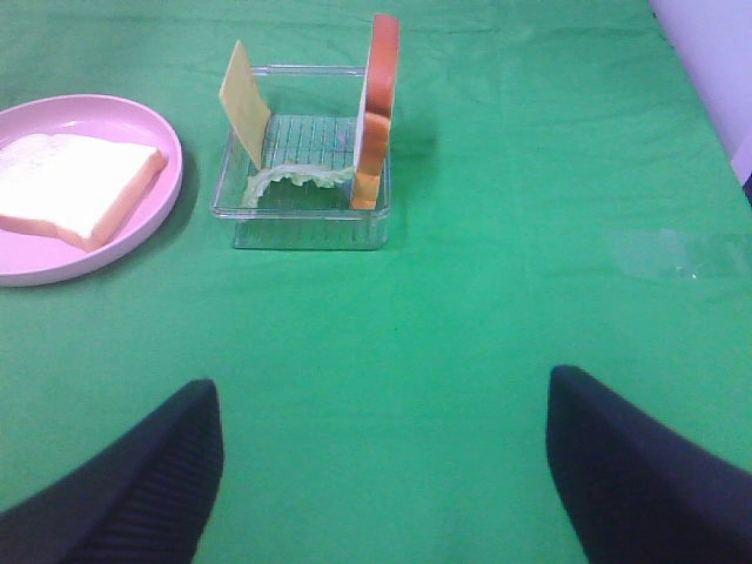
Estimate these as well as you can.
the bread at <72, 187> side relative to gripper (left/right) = left
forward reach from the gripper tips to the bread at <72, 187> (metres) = 0.358
